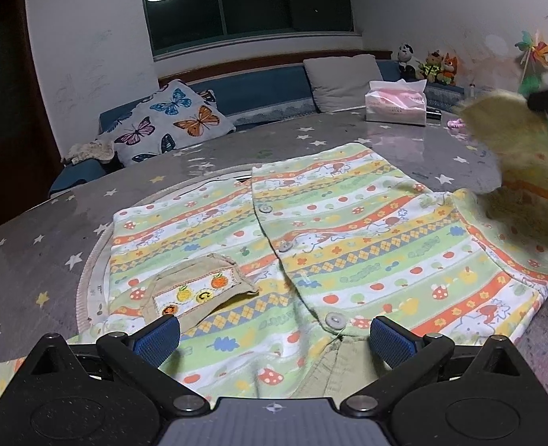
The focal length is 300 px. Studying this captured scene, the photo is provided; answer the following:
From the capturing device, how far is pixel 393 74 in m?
2.029

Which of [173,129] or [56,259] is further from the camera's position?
[173,129]

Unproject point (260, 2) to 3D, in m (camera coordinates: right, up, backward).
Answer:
(-0.127, 2.018, -2.171)

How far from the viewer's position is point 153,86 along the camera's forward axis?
1649 mm

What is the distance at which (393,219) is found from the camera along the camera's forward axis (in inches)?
9.79

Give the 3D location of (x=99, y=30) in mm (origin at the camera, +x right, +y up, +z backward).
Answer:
(-1065, 1215, -1314)

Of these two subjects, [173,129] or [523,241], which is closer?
[523,241]

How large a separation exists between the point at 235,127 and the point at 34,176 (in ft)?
4.844

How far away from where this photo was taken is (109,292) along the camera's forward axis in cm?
21.8

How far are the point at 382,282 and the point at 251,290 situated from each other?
0.088 metres

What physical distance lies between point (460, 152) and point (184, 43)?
2445mm

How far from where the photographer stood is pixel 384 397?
59 mm

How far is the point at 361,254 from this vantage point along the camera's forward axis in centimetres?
21.3

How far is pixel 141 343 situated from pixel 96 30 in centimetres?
202.5

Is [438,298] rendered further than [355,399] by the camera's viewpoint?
Yes

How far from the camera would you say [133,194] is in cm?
38.5

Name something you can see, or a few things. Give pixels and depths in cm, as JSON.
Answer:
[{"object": "khaki chest pocket", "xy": [197, 288], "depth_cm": 21.2}, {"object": "butterfly cushion", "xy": [169, 121], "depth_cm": 138.7}, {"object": "grey star-print table", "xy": [34, 261], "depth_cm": 28.3}, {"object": "pink tissue pack", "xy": [396, 102], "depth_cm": 49.5}, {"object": "grey cushion", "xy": [343, 80], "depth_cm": 180.7}]

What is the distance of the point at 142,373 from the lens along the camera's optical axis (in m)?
0.068
